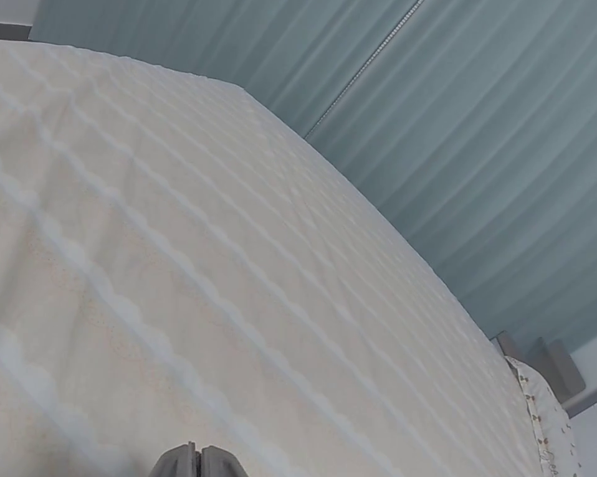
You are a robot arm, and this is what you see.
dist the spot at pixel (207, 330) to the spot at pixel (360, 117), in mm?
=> I get 1273 mm.
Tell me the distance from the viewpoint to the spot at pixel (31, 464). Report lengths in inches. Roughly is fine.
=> 3 in.
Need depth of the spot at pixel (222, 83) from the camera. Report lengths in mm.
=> It's 961 mm away.
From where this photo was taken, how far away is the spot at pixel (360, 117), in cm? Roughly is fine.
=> About 133 cm.
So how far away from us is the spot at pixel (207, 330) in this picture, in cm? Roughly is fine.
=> That's 23 cm.
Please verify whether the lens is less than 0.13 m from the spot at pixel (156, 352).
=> nope
